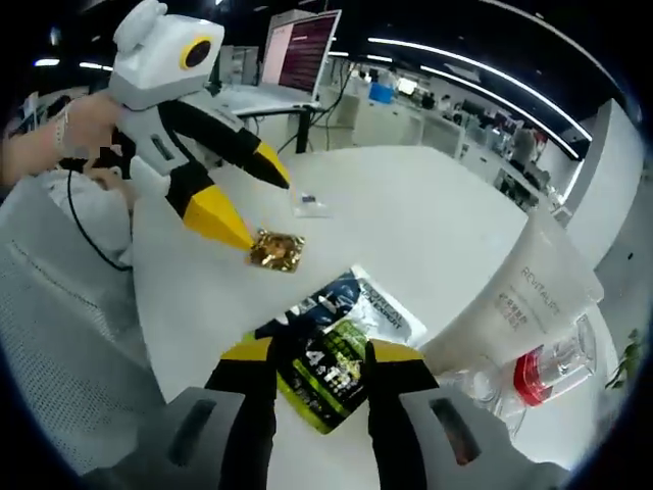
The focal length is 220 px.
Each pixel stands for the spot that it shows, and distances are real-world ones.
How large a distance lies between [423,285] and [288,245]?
0.189 meters

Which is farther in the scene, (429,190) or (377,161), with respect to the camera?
(377,161)

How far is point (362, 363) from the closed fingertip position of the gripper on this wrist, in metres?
0.080

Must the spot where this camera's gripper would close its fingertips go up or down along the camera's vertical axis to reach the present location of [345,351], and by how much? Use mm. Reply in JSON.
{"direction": "down", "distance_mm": 44}

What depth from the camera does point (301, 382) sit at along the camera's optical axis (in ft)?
0.531

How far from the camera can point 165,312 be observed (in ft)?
0.588

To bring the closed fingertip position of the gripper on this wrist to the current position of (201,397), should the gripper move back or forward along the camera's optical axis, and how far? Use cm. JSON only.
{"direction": "back", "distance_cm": 7.6}

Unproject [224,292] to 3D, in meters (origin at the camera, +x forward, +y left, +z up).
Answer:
(0.214, 0.106, -0.049)

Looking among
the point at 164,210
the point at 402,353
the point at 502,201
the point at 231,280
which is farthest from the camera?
the point at 502,201

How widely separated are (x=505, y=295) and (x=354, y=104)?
3609 millimetres

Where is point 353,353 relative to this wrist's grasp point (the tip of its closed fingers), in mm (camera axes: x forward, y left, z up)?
(59, -18, -46)

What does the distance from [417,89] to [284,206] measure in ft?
18.339

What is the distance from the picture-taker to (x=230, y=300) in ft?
0.685

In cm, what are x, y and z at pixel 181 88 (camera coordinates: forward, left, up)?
(10.2, 10.6, 11.9)

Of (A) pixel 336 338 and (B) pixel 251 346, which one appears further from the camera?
(A) pixel 336 338

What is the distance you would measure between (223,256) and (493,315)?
26.9 cm

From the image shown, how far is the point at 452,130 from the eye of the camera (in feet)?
4.489

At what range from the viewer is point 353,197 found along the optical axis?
39.1cm

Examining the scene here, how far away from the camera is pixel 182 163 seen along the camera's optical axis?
10.5cm

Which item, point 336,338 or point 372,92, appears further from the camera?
point 372,92

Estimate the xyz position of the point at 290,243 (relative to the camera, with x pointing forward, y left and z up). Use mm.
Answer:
(281, 42, 4)

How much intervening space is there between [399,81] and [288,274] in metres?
5.688

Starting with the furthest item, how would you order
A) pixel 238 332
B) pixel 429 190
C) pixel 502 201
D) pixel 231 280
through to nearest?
pixel 502 201, pixel 429 190, pixel 231 280, pixel 238 332

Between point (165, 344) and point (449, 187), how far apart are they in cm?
71.8

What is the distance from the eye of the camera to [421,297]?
0.825ft

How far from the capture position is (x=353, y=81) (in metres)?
2.506

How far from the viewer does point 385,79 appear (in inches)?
114.90
